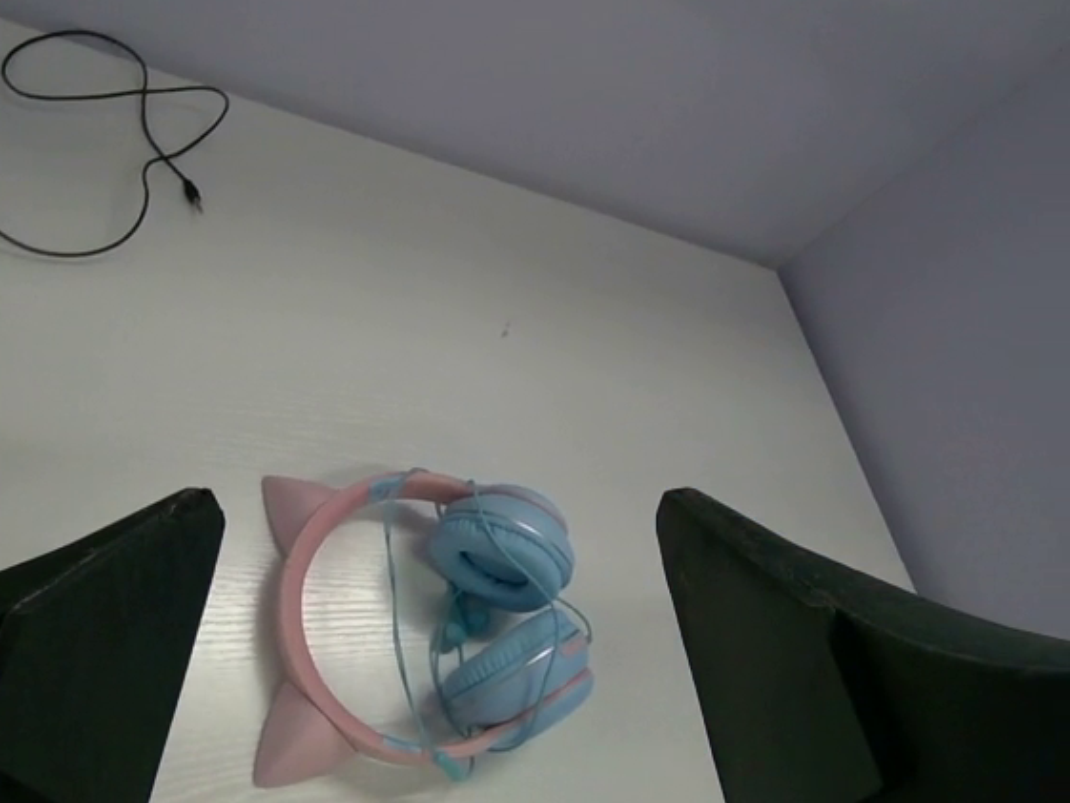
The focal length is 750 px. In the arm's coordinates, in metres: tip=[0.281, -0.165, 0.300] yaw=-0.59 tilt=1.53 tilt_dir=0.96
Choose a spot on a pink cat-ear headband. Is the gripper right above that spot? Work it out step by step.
Pink cat-ear headband: at (500, 544)
Going straight down, the gripper lands at: (158, 768)
Error right in the image: about 0.148 m
Error up in the image: about 0.120 m
Image right, in the arm's axes = (cos(yaw), sin(yaw)) = (cos(-0.59), sin(-0.59)) = (0.831, -0.556)
Image up, in the arm's axes = (-sin(yaw), cos(yaw)) = (0.556, 0.831)
Move = error right * image right + error up * image up = 0.148 * (0.831, -0.556) + 0.120 * (0.556, 0.831) = (0.190, 0.017) m
New position = tip + move = (0.281, -0.165) + (0.190, 0.017) = (0.471, -0.148) m
Length of the move = sqrt(0.190^2 + 0.017^2) = 0.191 m
Lined up (within 0.02 m)? 0.191 >= 0.02, so no
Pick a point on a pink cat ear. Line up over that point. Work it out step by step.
Pink cat ear: at (300, 748)
Going straight down, the gripper lands at: (158, 768)
Error right in the image: about 0.066 m
Error up in the image: about 0.014 m
Image right, in the arm's axes = (cos(yaw), sin(yaw)) = (cos(-0.59), sin(-0.59)) = (0.831, -0.556)
Image up, in the arm's axes = (-sin(yaw), cos(yaw)) = (0.556, 0.831)
Move = error right * image right + error up * image up = 0.066 * (0.831, -0.556) + 0.014 * (0.556, 0.831) = (0.063, -0.025) m
New position = tip + move = (0.281, -0.165) + (0.063, -0.025) = (0.344, -0.190) m
Length of the move = sqrt(0.063^2 + (-0.025)^2) = 0.068 m
Lined up already (within 0.02 m)? 0.068 >= 0.02, so no
